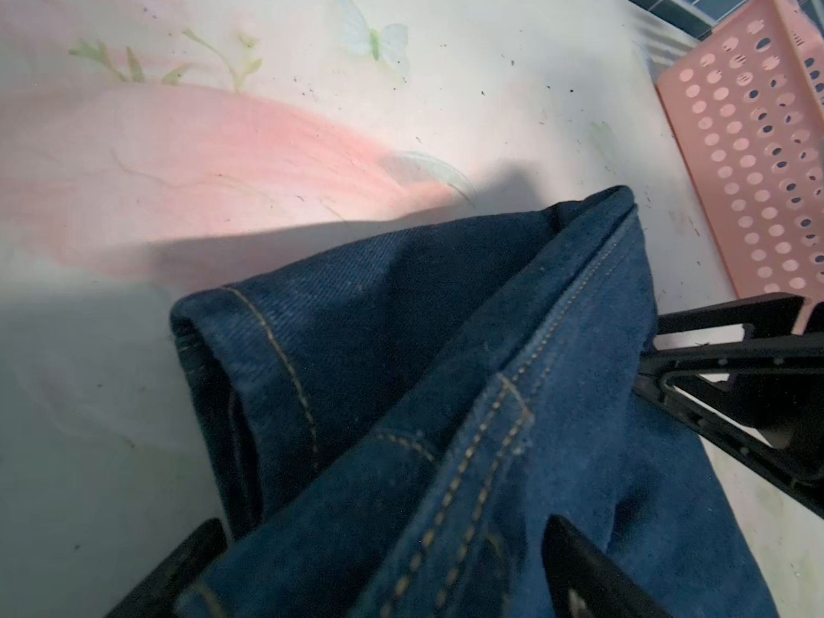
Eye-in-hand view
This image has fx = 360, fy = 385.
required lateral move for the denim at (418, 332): right
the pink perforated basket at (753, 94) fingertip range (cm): 43
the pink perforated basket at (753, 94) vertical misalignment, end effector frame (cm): up by 11
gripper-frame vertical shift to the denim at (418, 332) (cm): up by 2
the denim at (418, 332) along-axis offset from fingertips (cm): 6
